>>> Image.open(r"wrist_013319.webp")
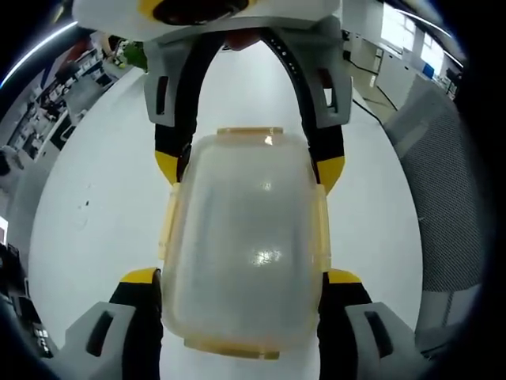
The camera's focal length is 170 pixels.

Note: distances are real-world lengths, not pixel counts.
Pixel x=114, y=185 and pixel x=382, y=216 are 43 centimeters apart.
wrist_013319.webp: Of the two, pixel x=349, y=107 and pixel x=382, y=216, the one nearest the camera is pixel x=349, y=107.
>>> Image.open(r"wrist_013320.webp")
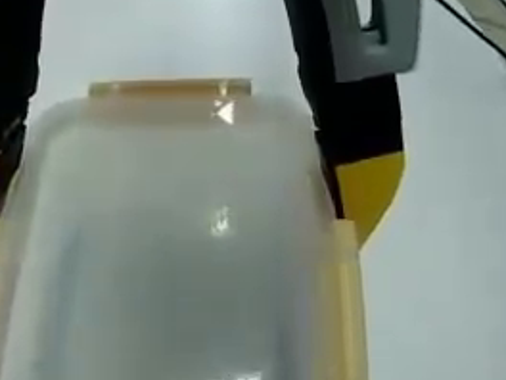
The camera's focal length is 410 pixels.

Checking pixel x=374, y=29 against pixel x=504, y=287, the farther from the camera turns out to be pixel x=504, y=287.
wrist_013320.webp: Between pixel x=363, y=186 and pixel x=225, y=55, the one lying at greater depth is pixel x=225, y=55.
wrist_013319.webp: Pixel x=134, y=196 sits 22 centimeters from the camera.
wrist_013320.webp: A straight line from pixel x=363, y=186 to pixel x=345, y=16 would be 5 centimeters long.
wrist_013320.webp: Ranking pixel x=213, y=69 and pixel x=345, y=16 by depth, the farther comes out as pixel x=213, y=69.
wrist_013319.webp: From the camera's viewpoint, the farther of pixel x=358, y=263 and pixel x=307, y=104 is pixel x=358, y=263.
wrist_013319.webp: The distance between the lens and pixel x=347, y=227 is 17 centimeters.
